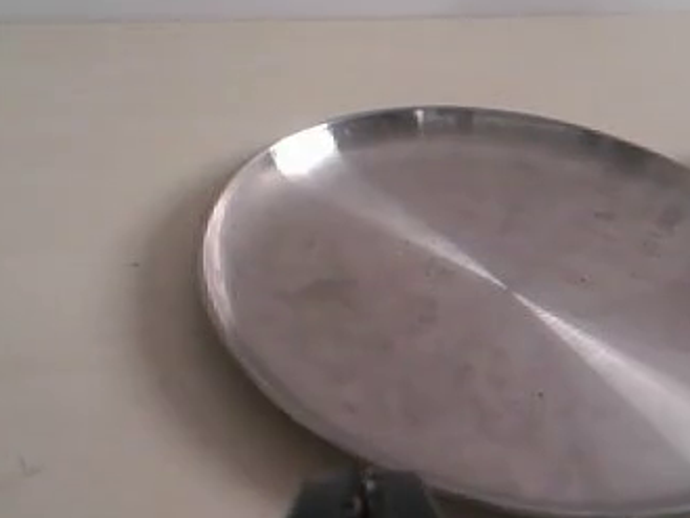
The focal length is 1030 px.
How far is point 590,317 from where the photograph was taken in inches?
16.52

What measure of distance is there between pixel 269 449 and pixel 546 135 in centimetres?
24.5

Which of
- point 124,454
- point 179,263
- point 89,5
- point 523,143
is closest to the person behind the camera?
point 124,454

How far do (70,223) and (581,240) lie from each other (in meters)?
0.225

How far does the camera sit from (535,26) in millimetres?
656

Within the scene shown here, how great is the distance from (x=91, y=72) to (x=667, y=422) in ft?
1.124

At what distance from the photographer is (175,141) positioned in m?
0.500

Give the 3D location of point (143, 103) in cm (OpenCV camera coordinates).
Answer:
(-10.2, -7.9, 52.7)

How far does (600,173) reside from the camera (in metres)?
0.503

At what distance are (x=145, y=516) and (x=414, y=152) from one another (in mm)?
244

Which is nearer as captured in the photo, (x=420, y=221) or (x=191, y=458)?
(x=191, y=458)

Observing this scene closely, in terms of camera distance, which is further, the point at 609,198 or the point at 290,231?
the point at 609,198

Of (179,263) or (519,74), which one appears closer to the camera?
(179,263)

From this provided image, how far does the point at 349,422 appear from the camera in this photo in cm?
35.6

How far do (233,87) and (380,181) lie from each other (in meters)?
0.115

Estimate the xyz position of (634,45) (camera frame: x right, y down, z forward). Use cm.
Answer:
(18.0, -13.3, 64.5)

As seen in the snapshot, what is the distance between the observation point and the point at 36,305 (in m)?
0.395

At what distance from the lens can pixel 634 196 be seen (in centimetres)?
49.1

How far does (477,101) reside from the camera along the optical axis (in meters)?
0.566

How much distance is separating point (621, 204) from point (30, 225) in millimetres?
269

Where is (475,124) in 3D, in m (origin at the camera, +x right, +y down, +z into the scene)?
(0.065, -0.067, 0.517)

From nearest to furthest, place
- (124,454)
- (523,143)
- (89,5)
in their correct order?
(124,454) < (523,143) < (89,5)

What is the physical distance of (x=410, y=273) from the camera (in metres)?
0.432
